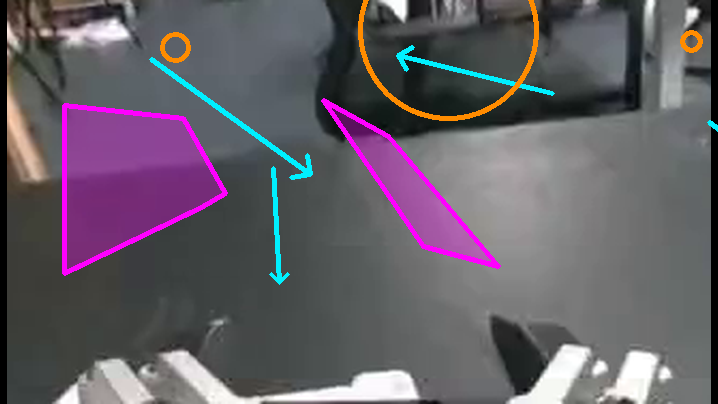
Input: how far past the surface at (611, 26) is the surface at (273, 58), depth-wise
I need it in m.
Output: 0.51
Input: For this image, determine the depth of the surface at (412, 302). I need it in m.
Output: 0.39
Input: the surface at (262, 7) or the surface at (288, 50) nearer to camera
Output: surface at (288, 50)
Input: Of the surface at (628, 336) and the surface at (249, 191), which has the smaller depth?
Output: surface at (628, 336)
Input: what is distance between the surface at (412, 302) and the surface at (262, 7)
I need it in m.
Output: 4.82
